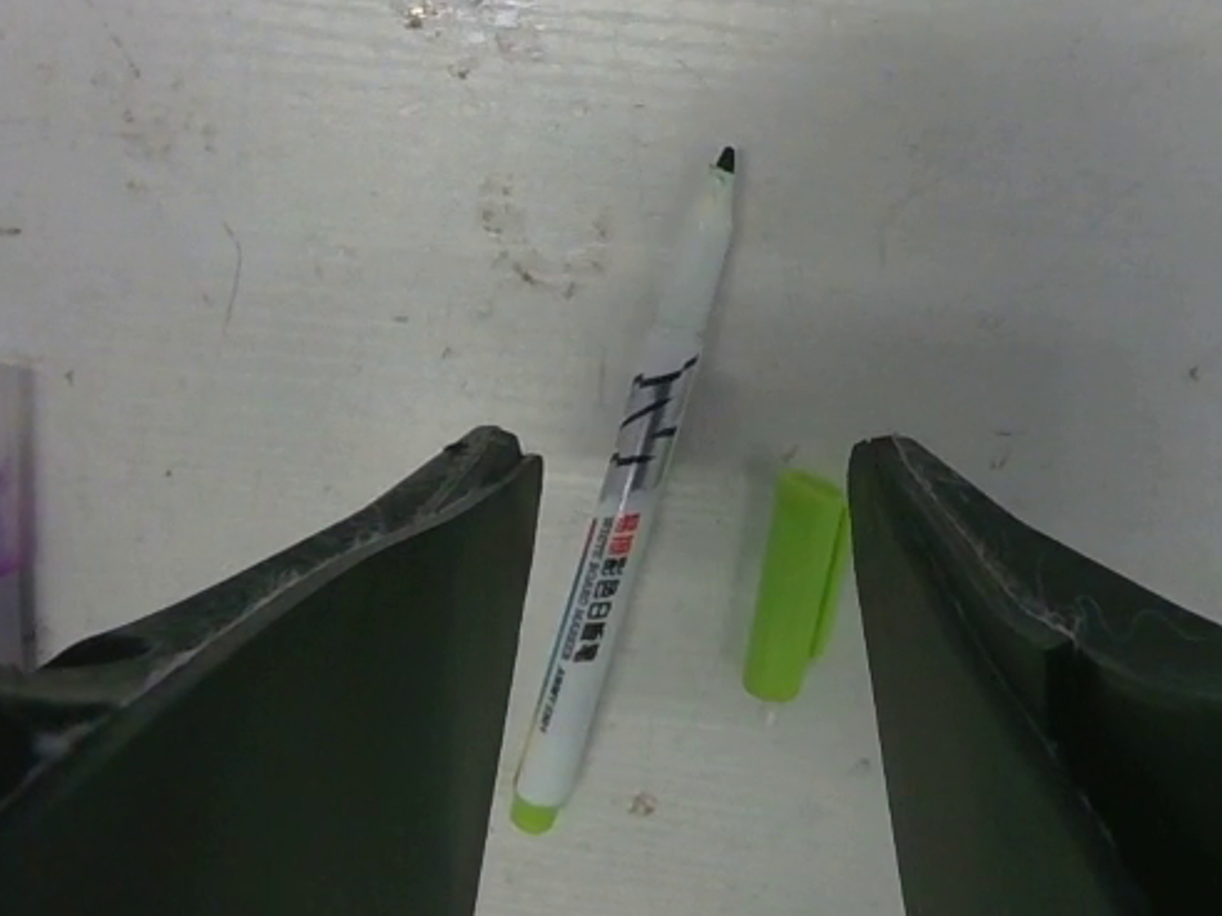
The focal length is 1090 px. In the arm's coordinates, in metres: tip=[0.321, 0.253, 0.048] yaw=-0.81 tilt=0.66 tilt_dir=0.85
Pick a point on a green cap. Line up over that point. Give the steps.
Green cap: at (810, 516)
Where the gripper would land: (710, 370)
Gap right in the picture ~ 0.018 m
Gap up in the picture ~ -0.024 m
Picture right, in the arm's axes = (cos(yaw), sin(yaw)) = (cos(-0.81), sin(-0.81)) = (0.689, -0.724)
Picture up, in the arm's axes = (-sin(yaw), cos(yaw)) = (0.724, 0.689)
Move = gap right * picture right + gap up * picture up = 0.018 * (0.689, -0.724) + (-0.024) * (0.724, 0.689) = (-0.005, -0.030) m
Target = tip + move = (0.321, 0.253) + (-0.005, -0.030) = (0.316, 0.223) m
Length of the move = sqrt((-0.005)**2 + (-0.030)**2) = 0.030 m
Already lined up (within 0.02 m)? 0.030 >= 0.02, so no
